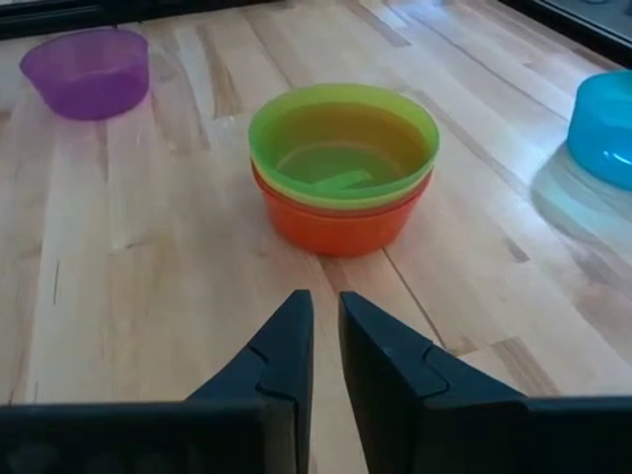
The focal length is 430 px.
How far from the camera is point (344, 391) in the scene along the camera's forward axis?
224 mm

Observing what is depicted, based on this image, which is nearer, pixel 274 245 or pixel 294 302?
pixel 294 302

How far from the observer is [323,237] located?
26.9cm

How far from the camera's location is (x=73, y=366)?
23.0cm

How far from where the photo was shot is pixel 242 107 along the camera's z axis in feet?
1.38

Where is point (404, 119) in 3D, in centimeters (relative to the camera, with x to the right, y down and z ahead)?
(5.7, -7.5, 27.8)

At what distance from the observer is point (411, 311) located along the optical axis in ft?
0.85

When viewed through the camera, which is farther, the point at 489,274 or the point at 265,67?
the point at 265,67

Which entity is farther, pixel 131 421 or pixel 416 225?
pixel 416 225

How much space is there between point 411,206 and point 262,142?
10.0 centimetres

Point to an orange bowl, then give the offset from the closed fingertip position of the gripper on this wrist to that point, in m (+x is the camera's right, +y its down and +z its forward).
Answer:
[335,221], offset (0.006, -0.028, 0.144)

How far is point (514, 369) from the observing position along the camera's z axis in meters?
0.24

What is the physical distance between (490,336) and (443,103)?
26.1cm

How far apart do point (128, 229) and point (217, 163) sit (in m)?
0.09

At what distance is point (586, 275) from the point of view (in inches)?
11.11

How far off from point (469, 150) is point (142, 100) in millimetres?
319

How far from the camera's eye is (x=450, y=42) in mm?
531

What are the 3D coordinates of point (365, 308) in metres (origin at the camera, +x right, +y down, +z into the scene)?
(0.011, 0.016, 0.095)

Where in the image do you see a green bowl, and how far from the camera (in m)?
(342, 138), 0.304 m
